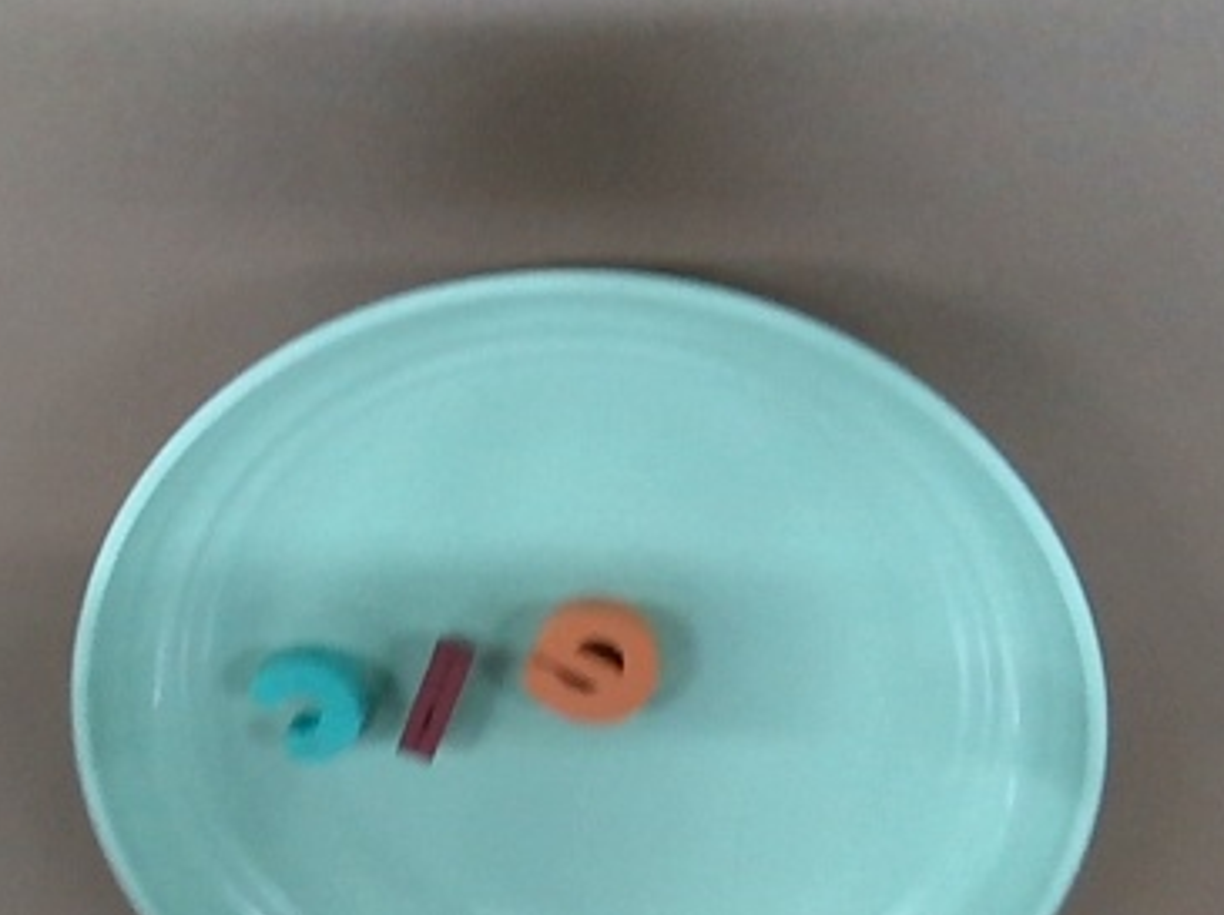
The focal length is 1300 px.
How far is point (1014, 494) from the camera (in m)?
0.214
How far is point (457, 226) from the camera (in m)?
0.229
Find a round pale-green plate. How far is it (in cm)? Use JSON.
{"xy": [615, 899], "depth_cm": 28.3}
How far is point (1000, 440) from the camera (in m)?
0.237
